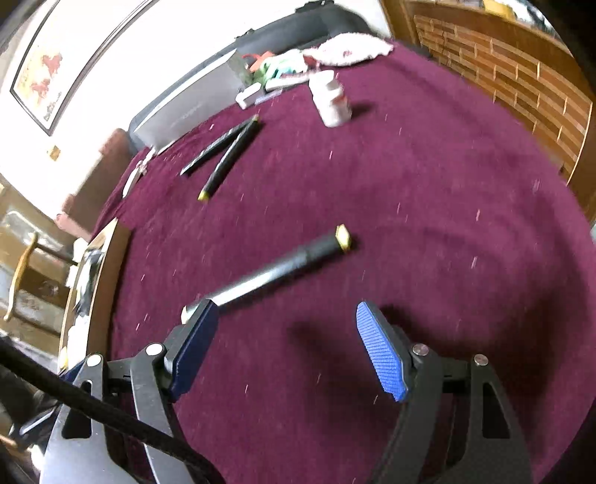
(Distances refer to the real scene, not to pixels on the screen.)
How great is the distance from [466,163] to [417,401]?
0.535ft

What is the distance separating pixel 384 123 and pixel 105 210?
681 millimetres

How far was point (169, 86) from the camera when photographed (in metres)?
1.149

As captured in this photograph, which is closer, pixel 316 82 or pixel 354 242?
pixel 354 242

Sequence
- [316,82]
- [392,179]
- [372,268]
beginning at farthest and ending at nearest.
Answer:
[316,82], [392,179], [372,268]

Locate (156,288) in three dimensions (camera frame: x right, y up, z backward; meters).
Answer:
(-0.138, -0.047, -0.214)

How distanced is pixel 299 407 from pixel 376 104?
277 mm

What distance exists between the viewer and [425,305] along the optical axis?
10.2 centimetres

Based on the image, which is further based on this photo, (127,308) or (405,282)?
(127,308)

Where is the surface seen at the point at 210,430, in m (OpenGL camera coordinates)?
(-0.052, -0.129, -0.114)

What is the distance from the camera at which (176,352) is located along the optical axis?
0.227 feet

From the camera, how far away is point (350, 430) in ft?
0.282

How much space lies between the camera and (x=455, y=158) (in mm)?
130

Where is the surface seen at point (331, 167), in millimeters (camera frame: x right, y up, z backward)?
(38, 65, -183)

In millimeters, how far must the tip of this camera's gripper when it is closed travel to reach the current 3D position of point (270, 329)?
21

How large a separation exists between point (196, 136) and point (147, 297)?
1.072 feet

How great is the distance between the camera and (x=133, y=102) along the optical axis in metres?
1.259

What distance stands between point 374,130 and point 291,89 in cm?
21.0

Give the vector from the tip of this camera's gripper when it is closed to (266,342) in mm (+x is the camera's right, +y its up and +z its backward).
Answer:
(-14, -24, -4)

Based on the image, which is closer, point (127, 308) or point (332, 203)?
point (332, 203)

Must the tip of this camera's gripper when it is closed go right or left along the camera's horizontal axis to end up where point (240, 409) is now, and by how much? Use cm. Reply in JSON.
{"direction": "left", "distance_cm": 3.0}

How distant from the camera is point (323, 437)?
0.293ft

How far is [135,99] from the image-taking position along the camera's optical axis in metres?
1.241

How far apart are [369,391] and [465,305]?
6.7 cm

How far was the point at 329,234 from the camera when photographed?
0.481ft

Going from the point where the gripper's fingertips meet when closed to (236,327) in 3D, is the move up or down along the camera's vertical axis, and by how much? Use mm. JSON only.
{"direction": "down", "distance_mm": 20}

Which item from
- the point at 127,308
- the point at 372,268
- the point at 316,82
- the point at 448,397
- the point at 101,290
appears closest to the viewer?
the point at 448,397
